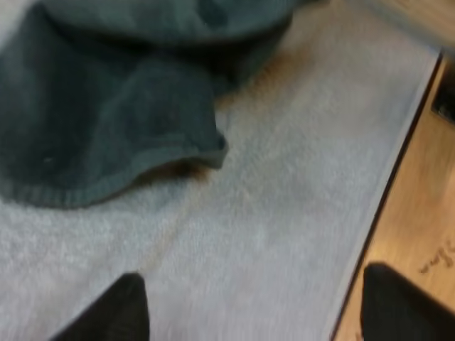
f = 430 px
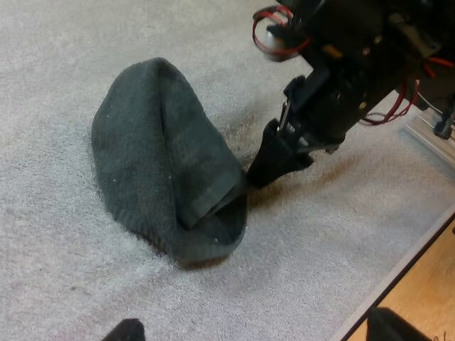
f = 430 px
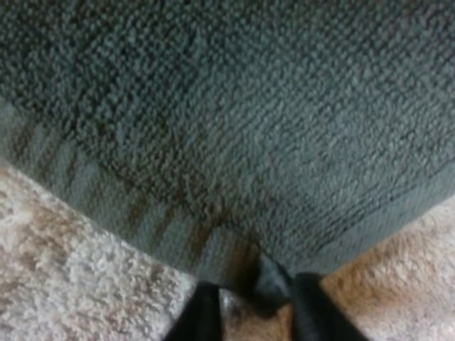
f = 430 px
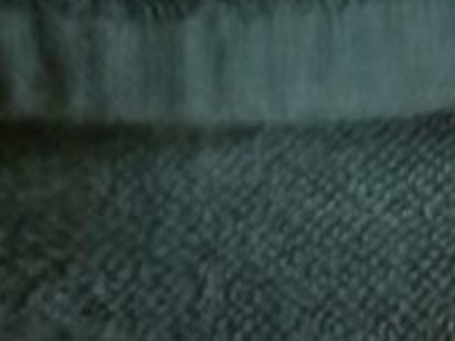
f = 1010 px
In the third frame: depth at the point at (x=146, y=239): 10.6 cm
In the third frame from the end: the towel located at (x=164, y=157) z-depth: 39.4 cm
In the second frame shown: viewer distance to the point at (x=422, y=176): 57.8 cm
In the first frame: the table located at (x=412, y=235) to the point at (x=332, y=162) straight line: 9.7 cm
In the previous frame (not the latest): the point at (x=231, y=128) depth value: 9.8 cm
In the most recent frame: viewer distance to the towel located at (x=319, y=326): 13.4 cm
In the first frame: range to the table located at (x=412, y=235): 39.4 cm
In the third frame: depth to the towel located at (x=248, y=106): 9.6 cm
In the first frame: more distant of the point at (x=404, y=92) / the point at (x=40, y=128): the point at (x=404, y=92)
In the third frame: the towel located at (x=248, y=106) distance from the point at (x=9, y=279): 7.7 cm
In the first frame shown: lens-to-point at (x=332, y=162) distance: 40.4 cm
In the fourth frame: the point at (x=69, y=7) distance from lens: 13.1 cm
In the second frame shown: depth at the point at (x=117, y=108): 41.5 cm
